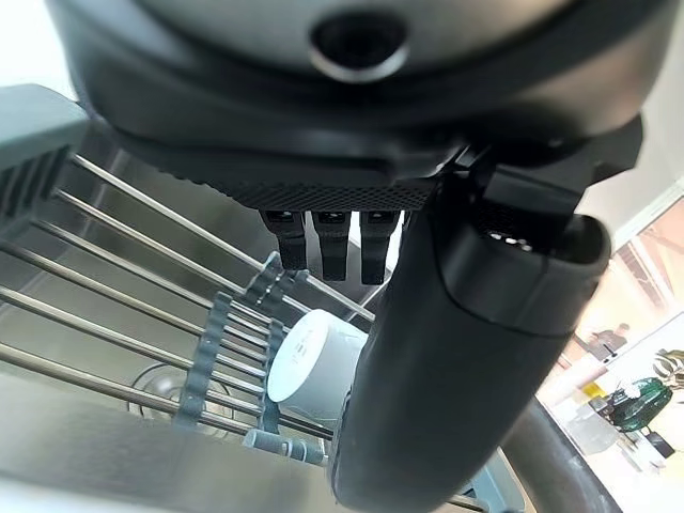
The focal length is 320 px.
(1) For this image, is the camera closer to the spot at [555, 45] or not, when compared with the spot at [371, 383]? Yes or no?
Solution: yes
(2) Tell me the distance from the viewpoint to the spot at [156, 428]. Answer in metres.
Solution: 0.099 metres
(3) Checking: how far is the spot at [405, 378] from my camera right now, in metres?
Solution: 0.062 metres
(4) Estimate the camera's range to the spot at [413, 320]. Answer in metres.
Solution: 0.057 metres
(5) What is the depth value of the spot at [367, 405], in metres?
Solution: 0.067 metres
(6) Taking depth into account, what's the distance between the spot at [405, 378] and the spot at [156, 428], in metres?
Solution: 0.084 metres
